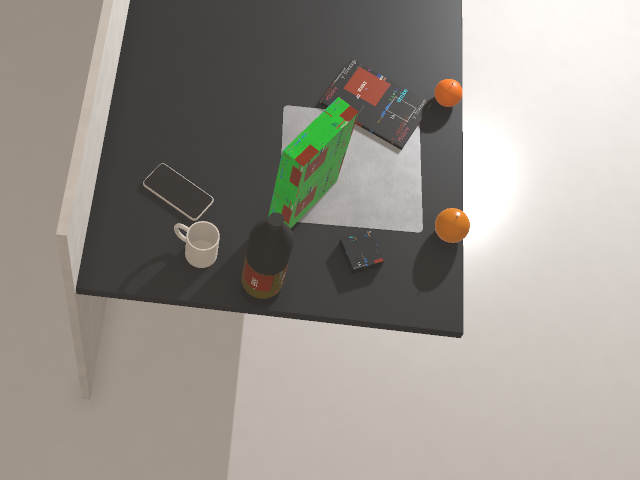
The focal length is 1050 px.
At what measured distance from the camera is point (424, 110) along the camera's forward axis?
2526 mm

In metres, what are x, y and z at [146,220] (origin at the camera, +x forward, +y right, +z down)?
(2.291, -0.380, -0.043)

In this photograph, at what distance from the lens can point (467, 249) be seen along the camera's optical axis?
3.18m

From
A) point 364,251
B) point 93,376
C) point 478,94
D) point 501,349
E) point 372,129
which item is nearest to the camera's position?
point 364,251

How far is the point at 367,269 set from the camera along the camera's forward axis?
7.579 ft

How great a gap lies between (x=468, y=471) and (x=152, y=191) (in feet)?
3.94

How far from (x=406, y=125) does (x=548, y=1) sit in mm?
1455

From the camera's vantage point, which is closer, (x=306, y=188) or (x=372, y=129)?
(x=306, y=188)

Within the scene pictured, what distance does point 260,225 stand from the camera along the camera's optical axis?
202.8 cm

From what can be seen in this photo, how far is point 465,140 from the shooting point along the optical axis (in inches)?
132.50

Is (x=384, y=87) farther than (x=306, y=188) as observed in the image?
Yes

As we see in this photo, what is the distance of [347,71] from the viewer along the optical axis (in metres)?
2.55

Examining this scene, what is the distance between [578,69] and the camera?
3.57m

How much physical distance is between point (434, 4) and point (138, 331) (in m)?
1.19

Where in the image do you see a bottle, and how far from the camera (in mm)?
[266,260], 2043 mm

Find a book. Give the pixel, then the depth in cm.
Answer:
[378,103], 251.5 cm

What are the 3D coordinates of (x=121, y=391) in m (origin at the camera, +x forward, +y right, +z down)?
(2.818, -0.535, 0.408)

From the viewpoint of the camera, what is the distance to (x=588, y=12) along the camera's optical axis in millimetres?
3699

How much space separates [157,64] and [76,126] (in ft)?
2.56
